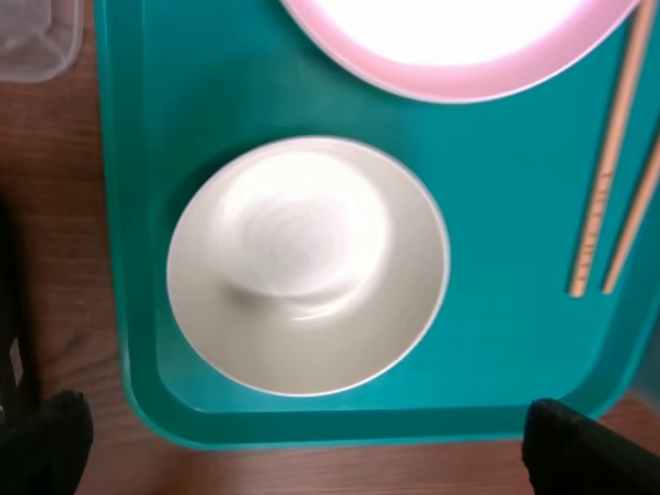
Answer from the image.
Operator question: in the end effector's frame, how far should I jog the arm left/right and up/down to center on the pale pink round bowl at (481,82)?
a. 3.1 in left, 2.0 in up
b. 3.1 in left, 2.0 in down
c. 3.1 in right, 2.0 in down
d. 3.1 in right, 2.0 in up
d. 3.1 in right, 2.0 in up
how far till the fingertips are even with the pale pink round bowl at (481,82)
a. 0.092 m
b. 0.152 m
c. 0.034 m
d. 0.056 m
b. 0.152 m
